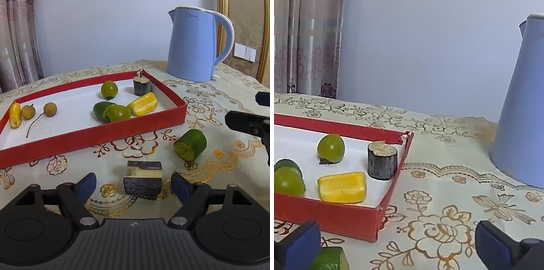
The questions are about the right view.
check: width of the dark cane stub at pixel (382, 160) < 70 millimetres? yes
What distance separates the dark cane stub at pixel (382, 160) from the camera? 353 millimetres
